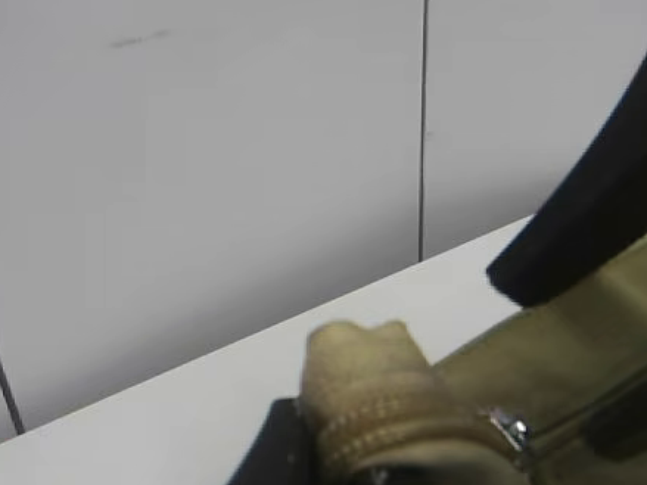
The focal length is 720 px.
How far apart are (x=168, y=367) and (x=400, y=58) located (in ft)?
0.97

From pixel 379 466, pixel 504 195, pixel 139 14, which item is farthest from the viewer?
pixel 504 195

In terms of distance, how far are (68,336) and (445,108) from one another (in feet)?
1.15

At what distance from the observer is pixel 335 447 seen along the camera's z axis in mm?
96

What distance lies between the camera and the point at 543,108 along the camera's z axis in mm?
688

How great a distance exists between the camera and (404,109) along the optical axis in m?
0.59

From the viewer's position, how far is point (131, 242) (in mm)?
491

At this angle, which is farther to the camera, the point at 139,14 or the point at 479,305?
the point at 479,305

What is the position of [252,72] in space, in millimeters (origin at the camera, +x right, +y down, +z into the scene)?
(-48, -115, 495)

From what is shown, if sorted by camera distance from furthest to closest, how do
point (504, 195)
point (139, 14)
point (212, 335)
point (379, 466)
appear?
1. point (504, 195)
2. point (212, 335)
3. point (139, 14)
4. point (379, 466)

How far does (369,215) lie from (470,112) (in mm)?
128

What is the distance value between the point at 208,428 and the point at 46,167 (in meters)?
0.19

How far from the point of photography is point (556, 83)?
68.5cm

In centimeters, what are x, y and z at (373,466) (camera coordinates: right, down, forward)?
(0.6, 2.9, 9.2)

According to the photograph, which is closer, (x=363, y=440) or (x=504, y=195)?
(x=363, y=440)

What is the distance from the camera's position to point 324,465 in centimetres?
9.6

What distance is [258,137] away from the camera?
1.702ft

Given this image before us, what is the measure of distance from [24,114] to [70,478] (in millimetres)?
216

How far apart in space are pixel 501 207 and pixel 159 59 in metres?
0.39

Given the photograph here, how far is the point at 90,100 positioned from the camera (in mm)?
438

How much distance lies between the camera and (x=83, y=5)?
41.4cm

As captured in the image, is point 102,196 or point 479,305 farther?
point 479,305

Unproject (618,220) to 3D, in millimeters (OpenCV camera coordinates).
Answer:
(57, -4, 142)
